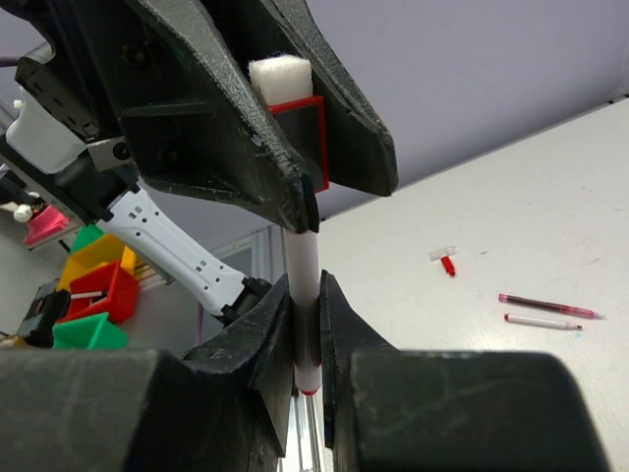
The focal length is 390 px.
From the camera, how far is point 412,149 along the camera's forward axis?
77.5cm

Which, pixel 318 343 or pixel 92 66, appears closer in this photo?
pixel 318 343

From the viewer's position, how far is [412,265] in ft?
2.125

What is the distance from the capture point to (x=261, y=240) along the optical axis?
0.845 meters

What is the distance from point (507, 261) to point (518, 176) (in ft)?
0.618

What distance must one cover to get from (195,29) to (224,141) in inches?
0.94

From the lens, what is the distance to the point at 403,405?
0.102 ft

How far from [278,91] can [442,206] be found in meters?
0.667

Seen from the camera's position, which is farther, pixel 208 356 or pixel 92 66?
pixel 92 66

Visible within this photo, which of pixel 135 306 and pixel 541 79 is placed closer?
pixel 541 79

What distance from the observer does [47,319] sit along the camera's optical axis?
200.5 cm

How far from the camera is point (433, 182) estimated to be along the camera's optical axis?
0.760 metres

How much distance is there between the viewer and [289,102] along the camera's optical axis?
8.3cm

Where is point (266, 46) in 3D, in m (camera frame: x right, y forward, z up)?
(-0.014, 0.098, 0.048)

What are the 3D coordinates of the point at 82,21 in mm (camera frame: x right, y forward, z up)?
(-67, 106, 59)

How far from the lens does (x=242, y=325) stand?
91 mm

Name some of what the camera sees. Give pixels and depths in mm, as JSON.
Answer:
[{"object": "white pen", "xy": [303, 280], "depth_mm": 111}, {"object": "loose cap", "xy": [447, 262], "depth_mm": 612}, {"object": "dark red pen", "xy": [548, 305], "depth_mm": 507}]

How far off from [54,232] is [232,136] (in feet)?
4.778
